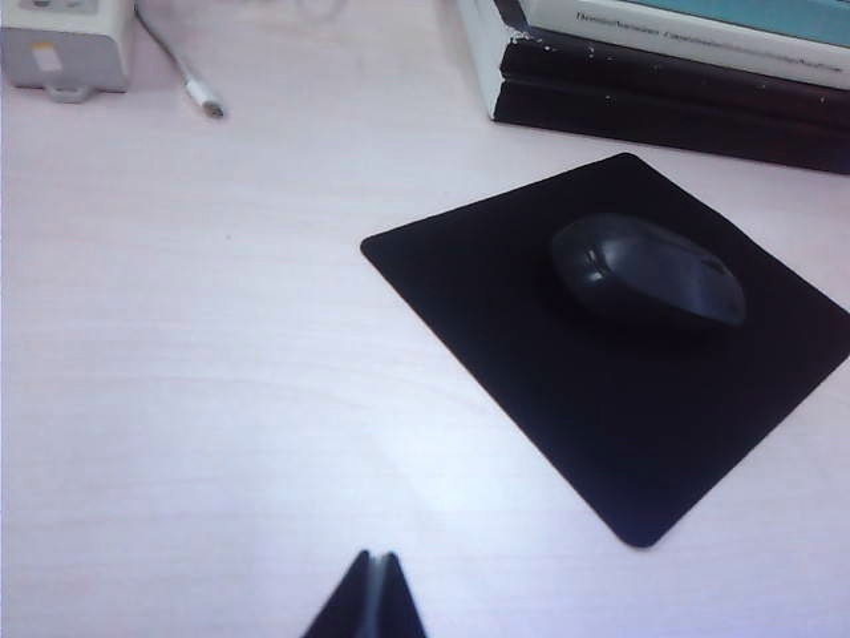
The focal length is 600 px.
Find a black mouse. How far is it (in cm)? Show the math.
Position in the image: (635, 273)
Edge pixels: (552, 244), (746, 309)
Apparent size = sqrt((746 - 552)**2 + (309 - 244)**2) = 205 px
True size ~ 9.6 cm
Distance from the camera = focal length * true size / apparent size = 600 * 9.6 / 205 = 28.1 cm
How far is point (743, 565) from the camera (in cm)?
21.7
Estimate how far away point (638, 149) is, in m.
0.41
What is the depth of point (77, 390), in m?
0.21
